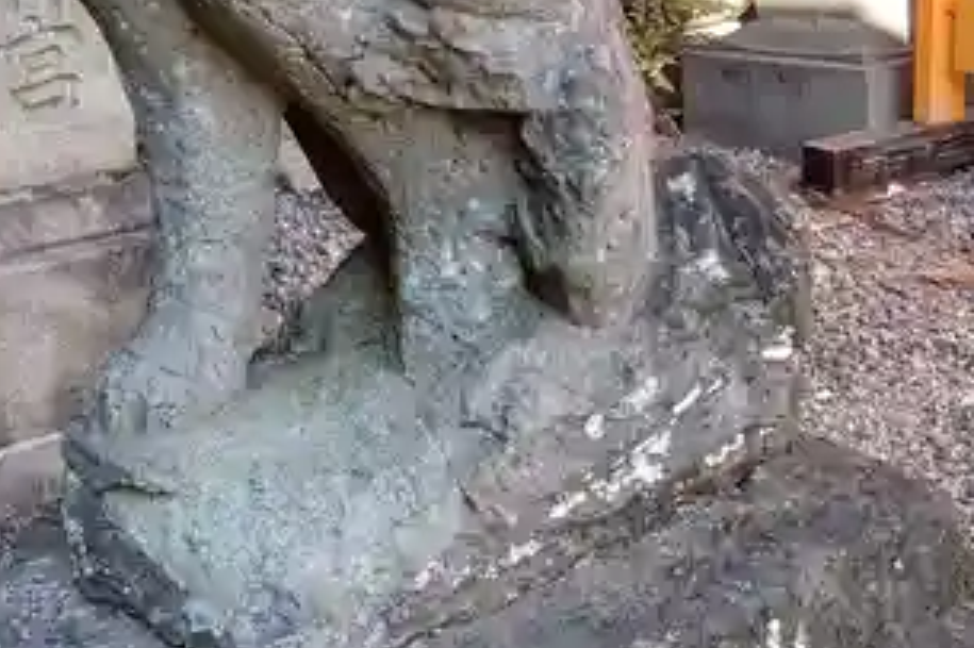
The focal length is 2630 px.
the stone komainu statue at (x=365, y=14) depth estimate: 2.14m
depth of the carved stone base at (x=442, y=493): 2.16m
the spot at pixel (x=835, y=387) z-depth: 3.36m
range to the concrete foundation at (x=793, y=84): 4.58m
closer: the spot at pixel (x=841, y=158) or the spot at pixel (x=467, y=477): The spot at pixel (x=467, y=477)
the spot at pixel (x=336, y=62) camera range: 2.15m
the concrete foundation at (x=793, y=84) / the spot at pixel (x=467, y=477) distance: 2.53m
